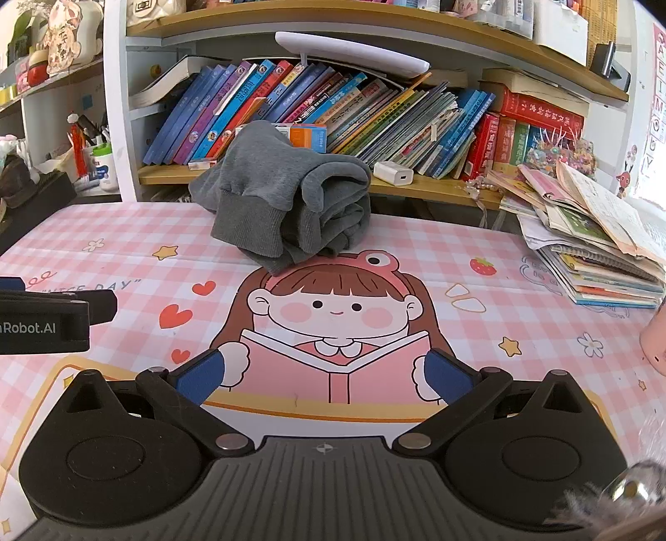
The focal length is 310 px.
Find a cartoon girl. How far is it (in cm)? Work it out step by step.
Location: (343, 329)
Endpoints: (222, 327), (437, 326)
Span in the image = sqrt((437 - 222)^2 + (327 - 326)^2) = 215 px
True span ≈ 19.5 cm
Depth = focal length * true span / span in the image = 310 * 19.5 / 215 = 28.1 cm
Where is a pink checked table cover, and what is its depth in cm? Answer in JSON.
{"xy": [324, 346], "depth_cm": 25.2}
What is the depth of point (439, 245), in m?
0.400
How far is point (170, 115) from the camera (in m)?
0.529
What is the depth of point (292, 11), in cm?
33.3
